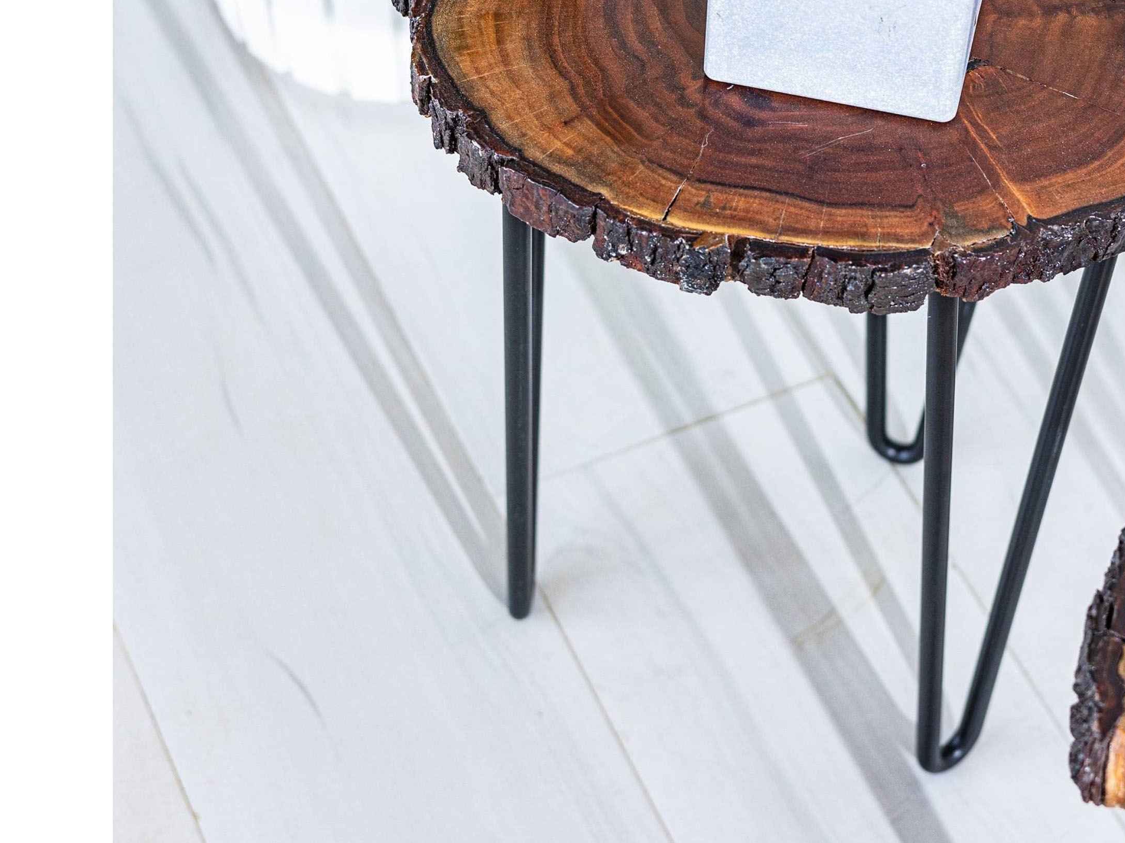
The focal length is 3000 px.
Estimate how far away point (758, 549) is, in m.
1.85
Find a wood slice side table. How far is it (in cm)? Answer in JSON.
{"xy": [820, 175], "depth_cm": 136.3}
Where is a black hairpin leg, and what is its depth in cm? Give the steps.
Pixel: (1022, 521)
Edges: (931, 768), (1088, 268)
Apparent span = sqrt((1088 - 931)^2 + (768 - 268)^2) = 524 px
Real span: about 27.3 cm
Distance = focal length * real span / apparent span = 3000 * 27.3 / 524 = 156.3 cm
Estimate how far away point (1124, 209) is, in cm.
134.3
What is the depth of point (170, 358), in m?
1.94
